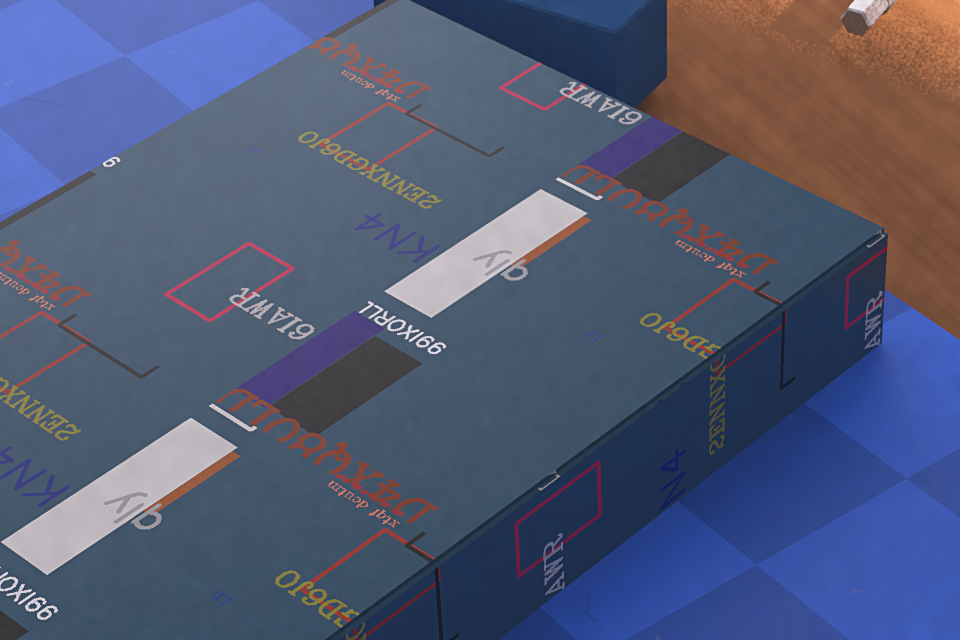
[request] Range to point column 335, row 183 (centimetres)? Just the number.
[reply] 54.7
[request] Please estimate how far point column 745, row 278 lies from point column 485, row 198. Measure in centimetres. Just the number.
[reply] 5.5
[request] Check whether the distance from the camera to point column 188, row 422 exceeds 110cm.
[reply] No
[request] Between point column 810, row 150 and point column 335, row 183, what's the distance (centimetres)? Just the number.
[reply] 11.3
[request] Distance between point column 188, row 422 and point column 481, row 414 please
Measure in centimetres. Just the number.
[reply] 5.1
[request] From the camera's point of view, how much farther is point column 810, row 150 than point column 745, row 278 (centimetres)? Just the number.
[reply] 8.4
[request] Tell me the distance from the camera to point column 485, row 198. Measure in centimetres. Just the number.
[reply] 54.1
[request] Point column 481, row 414 — depth (centimetres)? Just the number.
[reply] 49.1
